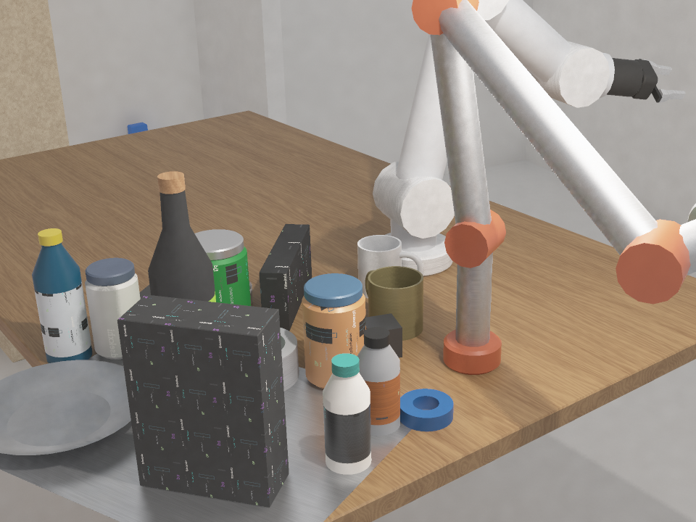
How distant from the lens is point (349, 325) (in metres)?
1.183

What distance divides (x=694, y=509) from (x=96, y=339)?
171.5 cm

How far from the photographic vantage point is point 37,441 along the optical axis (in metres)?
1.125

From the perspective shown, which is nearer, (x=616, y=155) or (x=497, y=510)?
(x=497, y=510)

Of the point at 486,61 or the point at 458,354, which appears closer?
the point at 486,61

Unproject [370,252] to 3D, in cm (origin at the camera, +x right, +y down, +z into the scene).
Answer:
(3.4, -1.3, 143.4)

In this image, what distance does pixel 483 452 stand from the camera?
1.105m

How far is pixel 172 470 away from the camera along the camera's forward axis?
1.026 metres

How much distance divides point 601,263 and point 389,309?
43.9 centimetres

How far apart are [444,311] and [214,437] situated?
0.525 metres

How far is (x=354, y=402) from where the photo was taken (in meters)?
1.022

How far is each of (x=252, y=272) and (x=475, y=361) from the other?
0.478 m

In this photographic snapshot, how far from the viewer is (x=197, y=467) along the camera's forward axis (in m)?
1.014

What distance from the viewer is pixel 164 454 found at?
1.020 metres

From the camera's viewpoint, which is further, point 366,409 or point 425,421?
point 425,421

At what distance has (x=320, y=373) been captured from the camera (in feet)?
3.969

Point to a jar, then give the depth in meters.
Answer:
[109,301], 1.270 meters

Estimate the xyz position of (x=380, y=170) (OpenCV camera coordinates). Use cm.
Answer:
(7.1, -19.6, 204.6)
